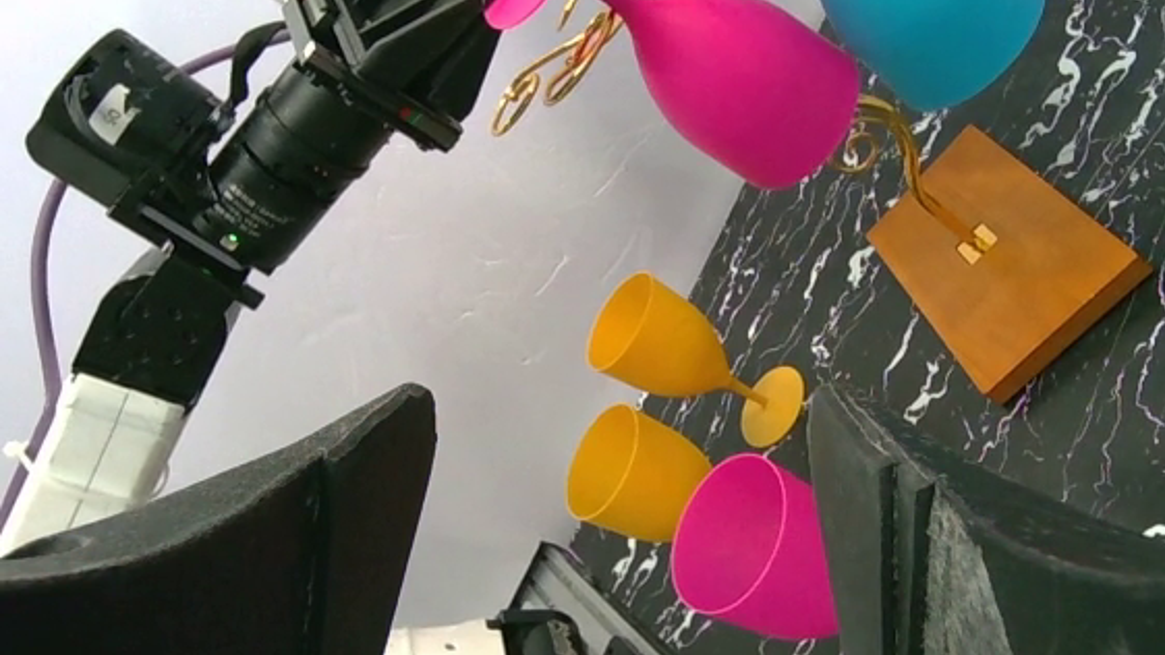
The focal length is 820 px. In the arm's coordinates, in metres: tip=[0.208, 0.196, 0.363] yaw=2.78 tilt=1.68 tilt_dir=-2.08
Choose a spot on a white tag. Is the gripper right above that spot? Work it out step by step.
White tag: at (112, 117)
Where the gripper would land: below the image
Offset right in the image: about -0.192 m
Offset up in the image: about 0.233 m
Image right, in the arm's axes = (cos(yaw), sin(yaw)) = (cos(2.78), sin(2.78)) = (-0.935, 0.354)
Image up, in the arm's axes = (-sin(yaw), cos(yaw)) = (-0.354, -0.935)
Move = offset right * image right + offset up * image up = -0.192 * (-0.935, 0.354) + 0.233 * (-0.354, -0.935) = (0.097, -0.286) m
Goal = tip + move = (0.208, 0.196) + (0.097, -0.286) = (0.305, -0.090) m
Distance to move = sqrt(0.097^2 + (-0.286)^2) = 0.302 m
Lined up (within 0.02 m)? 0.302 >= 0.02, so no
